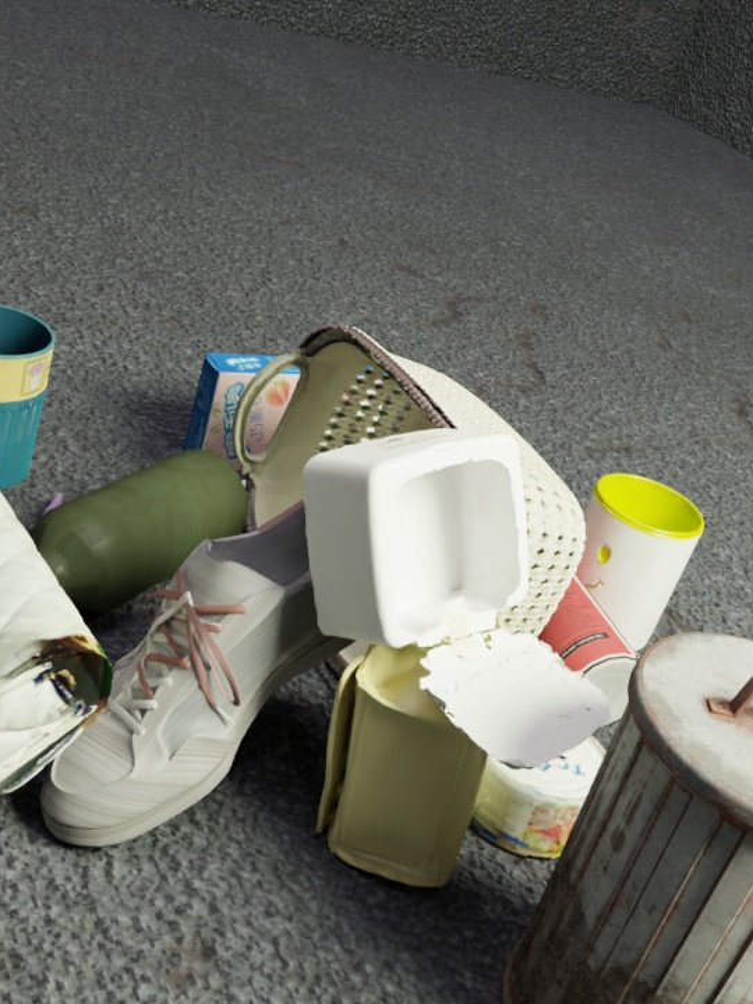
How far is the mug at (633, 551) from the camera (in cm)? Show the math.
Endpoints: (684, 495), (617, 631)
True size ≈ 11.1 cm
Size in pixels = √((684 - 617)² + (631 - 495)²) = 152 px
Focal length ≈ 1280 px
Distance from the camera = focal length · true size / size in pixels = 1280 · 11.1 / 152 = 93.5 cm
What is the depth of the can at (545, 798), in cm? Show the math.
Endpoints: (472, 829), (603, 748)
True size ≈ 8.9 cm
Size in pixels = √((603 - 472)² + (829 - 748)²) = 154 px
Distance from the camera = focal length · true size / size in pixels = 1280 · 8.9 / 154 = 74.0 cm
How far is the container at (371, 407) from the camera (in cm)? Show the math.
Endpoints: (240, 402), (583, 536)
True size ≈ 24.2 cm
Size in pixels = √((583 - 240)² + (536 - 402)²) = 368 px
Distance from the camera = focal length · true size / size in pixels = 1280 · 24.2 / 368 = 84.2 cm
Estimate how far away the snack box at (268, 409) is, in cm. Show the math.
Endpoints: (263, 353), (232, 462)
True size ≈ 8.9 cm
Size in pixels = √((263 - 232)² + (462 - 353)²) = 113 px
Distance from the camera = focal length · true size / size in pixels = 1280 · 8.9 / 113 = 100.8 cm
